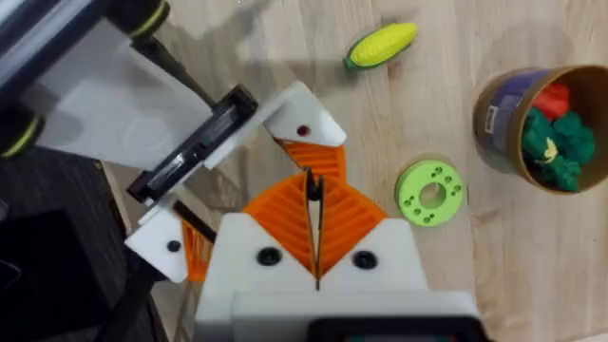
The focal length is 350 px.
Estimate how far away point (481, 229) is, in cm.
49.6
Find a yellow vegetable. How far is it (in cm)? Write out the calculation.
Pixel: (389, 39)
Opposite edges: (345, 66), (416, 25)
Size in the image = √((416 - 345)² + (66 - 25)²) = 82 px
Real size ≈ 9.2 cm
Distance = focal length × real size / size in the image = 350 × 9.2 / 82 = 39.3 cm
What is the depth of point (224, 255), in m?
0.138
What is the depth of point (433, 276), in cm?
50.7
